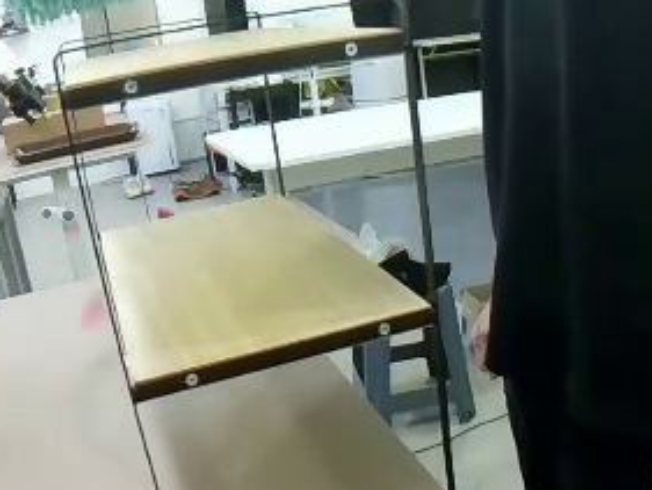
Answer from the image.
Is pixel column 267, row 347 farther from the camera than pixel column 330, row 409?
no
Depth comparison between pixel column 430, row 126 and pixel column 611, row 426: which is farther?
pixel column 430, row 126
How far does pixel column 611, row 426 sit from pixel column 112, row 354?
569 mm
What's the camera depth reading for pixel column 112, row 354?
957 mm
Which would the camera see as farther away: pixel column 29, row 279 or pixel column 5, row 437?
pixel column 29, row 279
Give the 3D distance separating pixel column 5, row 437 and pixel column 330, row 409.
336 mm
